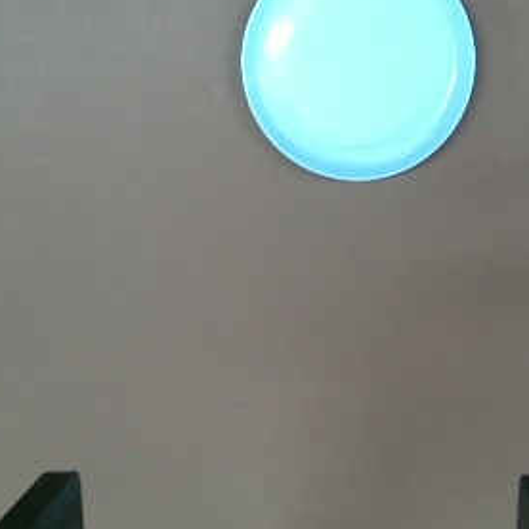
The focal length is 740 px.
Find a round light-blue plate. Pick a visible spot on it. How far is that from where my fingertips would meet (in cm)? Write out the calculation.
Where the fingertips would meet: pixel (299, 517), depth ≈ 16.4 cm
Round light-blue plate: pixel (356, 63), depth ≈ 59.6 cm
Ahead = object depth - fingertip depth = 59.6 - 16.4 = 43.2 cm
Right of the fingertips ≈ 1.9 cm
Down from the fingertips ≈ -20.2 cm
Straight-line distance = √(ahead² + right² + down²) = √(43.2² + 1.9² + (-20.2)²) = 47.7 cm
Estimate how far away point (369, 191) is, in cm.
62.6
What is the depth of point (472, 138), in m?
0.614
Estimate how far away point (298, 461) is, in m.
0.681
